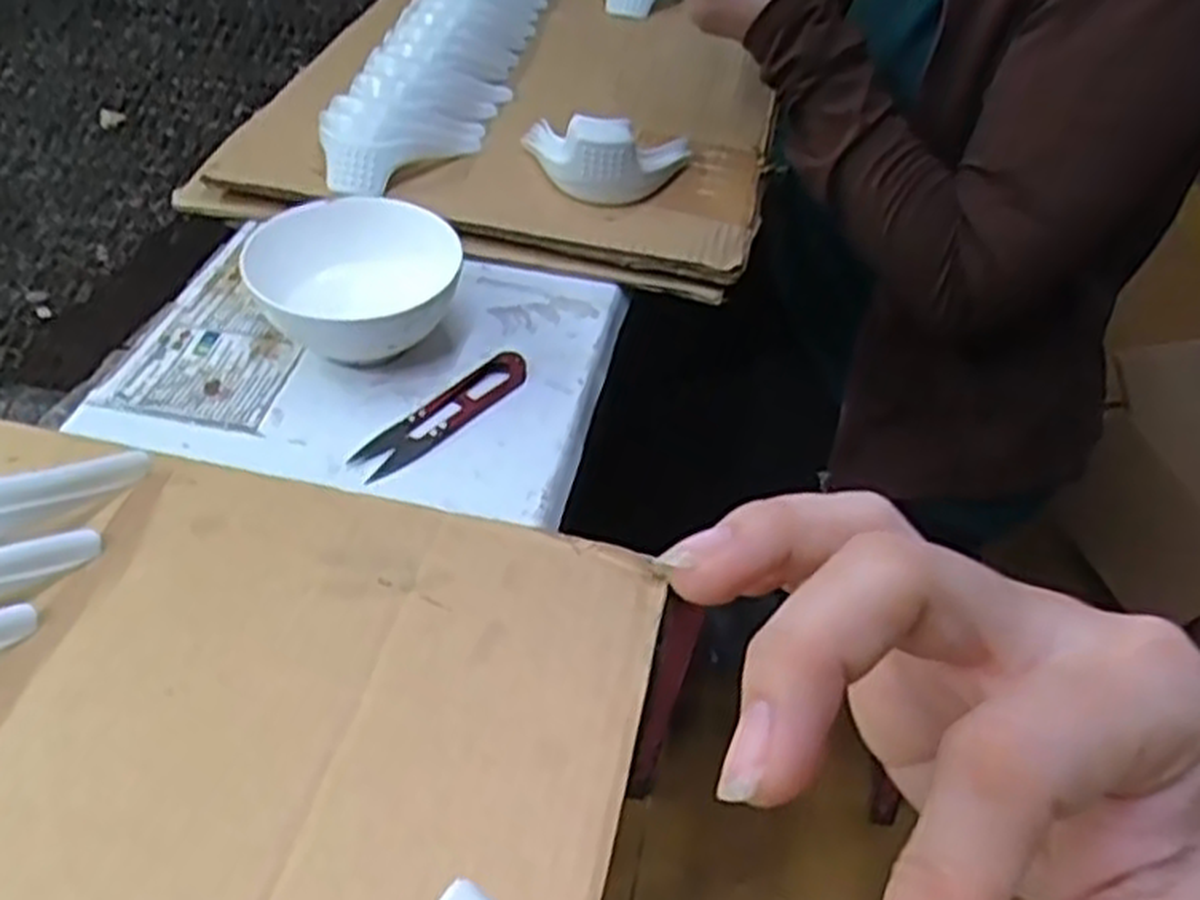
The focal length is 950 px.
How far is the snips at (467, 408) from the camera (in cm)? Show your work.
Opposite edges: (356, 465), (521, 355)
Actual size ~ 10.8 cm
Apparent size = sqrt((521 - 356)**2 + (465 - 355)**2) = 198 px
Depth = focal length * actual size / apparent size = 950 * 10.8 / 198 = 51.8 cm
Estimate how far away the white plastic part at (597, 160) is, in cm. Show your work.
Opposite edges: (522, 139), (691, 154)
Actual size ~ 11.6 cm
Apparent size = sqrt((691 - 522)**2 + (154 - 139)**2) = 170 px
Depth = focal length * actual size / apparent size = 950 * 11.6 / 170 = 64.8 cm
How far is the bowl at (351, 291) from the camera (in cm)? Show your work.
Opposite edges: (238, 268), (462, 268)
Actual size ~ 12.7 cm
Apparent size = 462 - 238 = 224 px
Depth = focal length * actual size / apparent size = 950 * 12.7 / 224 = 53.9 cm
